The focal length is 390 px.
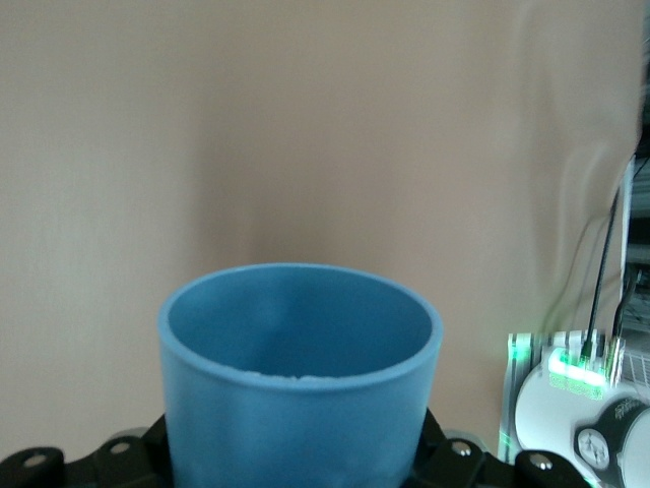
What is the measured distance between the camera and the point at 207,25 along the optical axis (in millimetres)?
407

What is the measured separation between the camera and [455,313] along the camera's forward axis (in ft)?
1.738

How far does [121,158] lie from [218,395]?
35.5 centimetres

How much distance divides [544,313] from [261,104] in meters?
0.505

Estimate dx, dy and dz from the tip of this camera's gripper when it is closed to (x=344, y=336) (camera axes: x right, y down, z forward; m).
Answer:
(0.017, -0.025, 0.001)

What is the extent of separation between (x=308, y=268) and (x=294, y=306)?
18 mm

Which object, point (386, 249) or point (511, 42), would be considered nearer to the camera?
point (386, 249)

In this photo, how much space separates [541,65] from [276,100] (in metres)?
0.428

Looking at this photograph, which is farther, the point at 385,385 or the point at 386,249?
the point at 386,249

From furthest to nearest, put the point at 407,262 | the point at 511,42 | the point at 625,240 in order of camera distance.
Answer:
the point at 625,240 > the point at 511,42 > the point at 407,262

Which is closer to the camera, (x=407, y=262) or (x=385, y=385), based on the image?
(x=385, y=385)

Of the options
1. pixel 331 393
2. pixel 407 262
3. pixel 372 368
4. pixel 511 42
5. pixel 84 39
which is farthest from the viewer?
pixel 511 42

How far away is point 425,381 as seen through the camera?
114mm

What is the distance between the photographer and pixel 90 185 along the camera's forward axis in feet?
1.207

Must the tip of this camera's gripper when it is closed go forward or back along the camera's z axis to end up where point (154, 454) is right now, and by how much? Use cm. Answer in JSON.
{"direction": "back", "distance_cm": 5.1}

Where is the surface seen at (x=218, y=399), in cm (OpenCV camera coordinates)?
(-2.6, 3.6, 9.3)

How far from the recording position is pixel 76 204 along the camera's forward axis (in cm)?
36.4

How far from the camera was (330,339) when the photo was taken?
0.168 m

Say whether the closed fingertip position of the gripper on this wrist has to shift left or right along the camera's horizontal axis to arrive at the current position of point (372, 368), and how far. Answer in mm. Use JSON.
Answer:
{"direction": "right", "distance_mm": 28}

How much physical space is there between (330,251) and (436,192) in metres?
0.168

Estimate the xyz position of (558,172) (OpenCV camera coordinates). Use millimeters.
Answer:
(355, -117, 603)

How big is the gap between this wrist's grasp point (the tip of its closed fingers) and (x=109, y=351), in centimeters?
29.3

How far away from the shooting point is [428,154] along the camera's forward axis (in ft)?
1.678

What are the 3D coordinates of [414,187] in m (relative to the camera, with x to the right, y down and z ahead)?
(0.111, -0.078, 0.504)

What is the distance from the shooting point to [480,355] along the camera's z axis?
1.792 feet

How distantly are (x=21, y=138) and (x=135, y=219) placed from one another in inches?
4.52

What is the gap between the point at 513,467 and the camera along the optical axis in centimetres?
10.2
